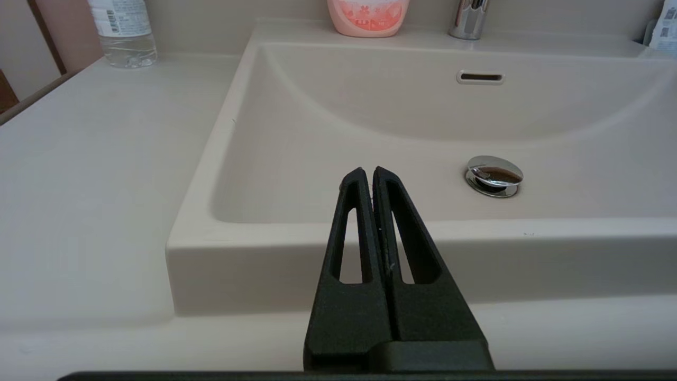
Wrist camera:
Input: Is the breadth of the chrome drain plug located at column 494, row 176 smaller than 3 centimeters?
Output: no
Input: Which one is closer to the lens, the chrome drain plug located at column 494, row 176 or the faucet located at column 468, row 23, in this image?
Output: chrome drain plug
